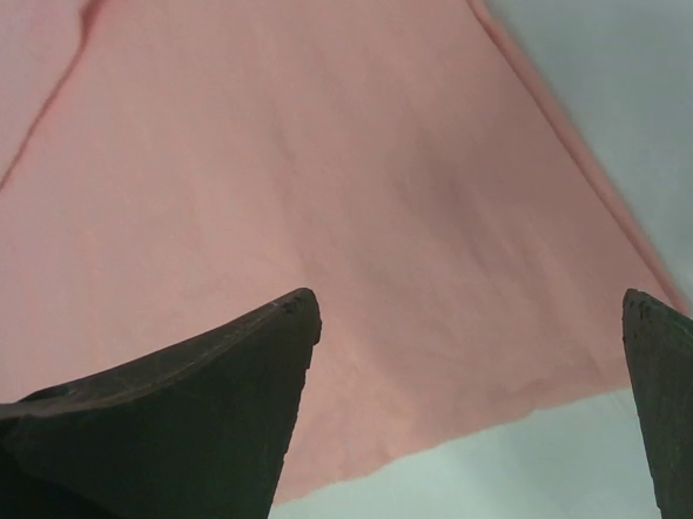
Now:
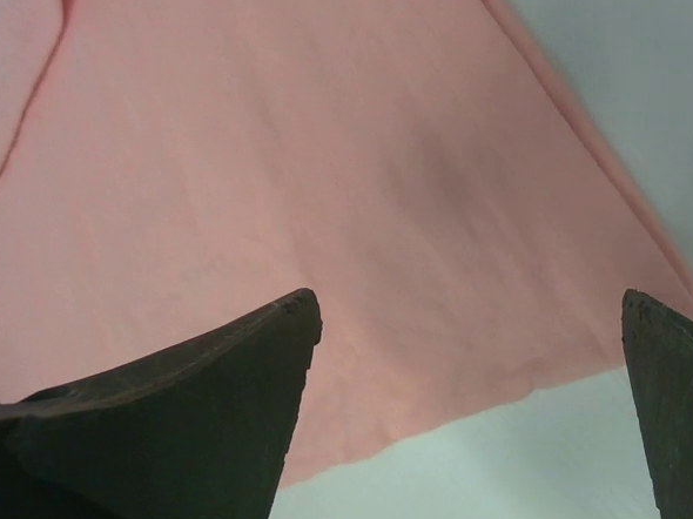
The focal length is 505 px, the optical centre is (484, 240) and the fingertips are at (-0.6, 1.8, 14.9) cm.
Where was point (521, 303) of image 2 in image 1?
[523, 327]
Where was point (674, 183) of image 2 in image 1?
[658, 203]
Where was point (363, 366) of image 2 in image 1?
[366, 385]
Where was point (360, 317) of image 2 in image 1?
[362, 335]
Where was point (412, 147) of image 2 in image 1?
[416, 163]
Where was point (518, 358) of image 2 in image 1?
[520, 380]
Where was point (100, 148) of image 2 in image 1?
[108, 166]
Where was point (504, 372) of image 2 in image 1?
[506, 393]
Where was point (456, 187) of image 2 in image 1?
[458, 207]
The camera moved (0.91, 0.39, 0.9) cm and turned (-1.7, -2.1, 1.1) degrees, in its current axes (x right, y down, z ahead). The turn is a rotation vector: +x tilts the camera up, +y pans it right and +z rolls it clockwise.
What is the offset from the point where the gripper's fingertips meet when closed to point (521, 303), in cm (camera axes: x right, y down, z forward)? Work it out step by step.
Match in image 1: (523, 327)
Lens distortion: small
Without the rotation = (523, 327) rotated by (1.7, 2.1, -1.1) degrees = (543, 311)
Shift in x = 543 - 521 = 22 px
Pixels from centre = 543 - 484 = 59 px
Depth = (focal length * move right - pixels from centre * move ahead) / shift = (505 * 0.91 - 59 * 0.9) / 22 = (459.55 - 53.1) / 22 = 406.45 / 22 = 18.5 cm
Right of the camera = (x - centre x) * depth / focal length = (521 - 484) * 18.5 / 505 = 1.4 cm
Down from the camera = (y - centre y) * depth / focal length = (303 - 240) * 18.5 / 505 = 2.3 cm
From the fingertips = (right, down, depth) - fingertips = (1.4, 2.3, 18.5) - (-0.6, 1.8, 14.9) = (2.0, 0.5, 3.6) cm
Would closing now pinch that exact spot? no
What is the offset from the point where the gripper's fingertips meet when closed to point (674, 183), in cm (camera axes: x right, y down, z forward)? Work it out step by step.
Match in image 1: (658, 203)
Lens distortion: small
Without the rotation = (658, 203) rotated by (1.7, 2.1, -1.1) degrees = (679, 184)
Shift in x = 679 - 674 = 5 px, too small to triangulate
Depth: about 14.8 cm
Right of the camera = (x - centre x) * depth / focal length = (674 - 484) * 14.8 / 505 = 5.6 cm
Down from the camera = (y - centre y) * depth / focal length = (183 - 240) * 14.8 / 505 = -1.7 cm
From the fingertips = (right, down, depth) - fingertips = (5.6, -1.7, 14.8) - (-0.6, 1.8, 14.9) = (6.2, -3.5, -0.1) cm
Would closing now pinch that exact spot? no
